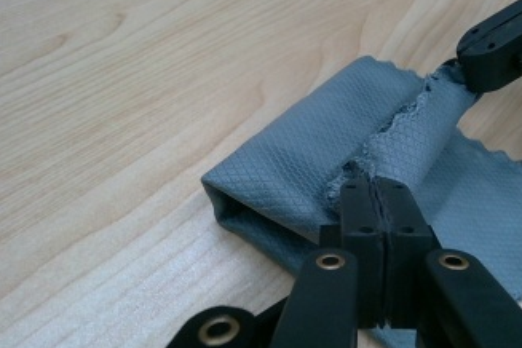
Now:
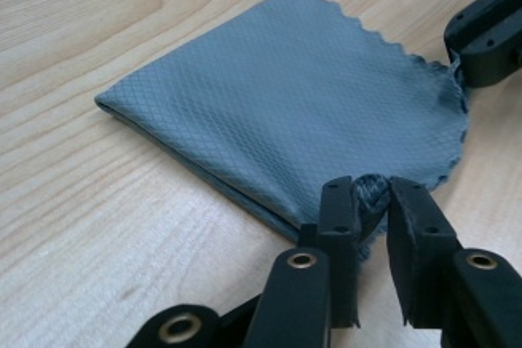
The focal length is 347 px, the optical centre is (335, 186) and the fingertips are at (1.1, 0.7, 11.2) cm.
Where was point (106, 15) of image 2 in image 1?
[216, 115]
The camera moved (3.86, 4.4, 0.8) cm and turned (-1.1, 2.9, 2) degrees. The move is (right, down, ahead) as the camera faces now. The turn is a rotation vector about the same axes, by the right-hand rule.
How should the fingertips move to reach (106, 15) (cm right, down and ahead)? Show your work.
Same point in image 1: (216, 115)
Lens distortion: small
With the camera's turn undone = (216, 115) rotated by (1.1, -2.9, -2) degrees = (193, 111)
Shift in y = 111 - 15 = 96 px
Pixels from centre = 111 - 186 = -75 px
Depth = (focal length * move down - pixels from centre * move ahead) / shift = (347 * 4.4 - (-75) * 0.8) / 96 = (1526.8 - (-60)) / 96 = 1586.8 / 96 = 16.5 cm
Right of the camera ~ -11.0 cm
Down from the camera ~ -8.2 cm
From the fingertips = (right, down, depth) - fingertips = (-11.0, -8.2, 16.5) - (1.1, 0.7, 11.2) = (-12.1, -8.9, 5.3) cm
Would the fingertips close on that exact spot? no
